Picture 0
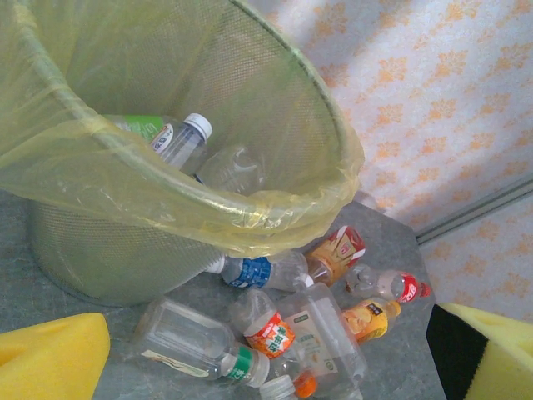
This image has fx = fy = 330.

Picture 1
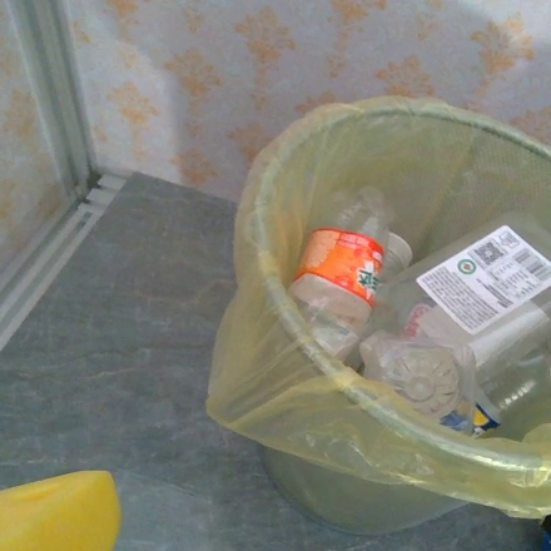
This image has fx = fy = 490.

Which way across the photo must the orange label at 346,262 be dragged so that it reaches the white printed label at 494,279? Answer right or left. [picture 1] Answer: right
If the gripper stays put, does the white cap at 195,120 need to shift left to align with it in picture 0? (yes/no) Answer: no
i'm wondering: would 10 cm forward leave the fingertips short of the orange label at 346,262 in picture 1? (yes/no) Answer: yes
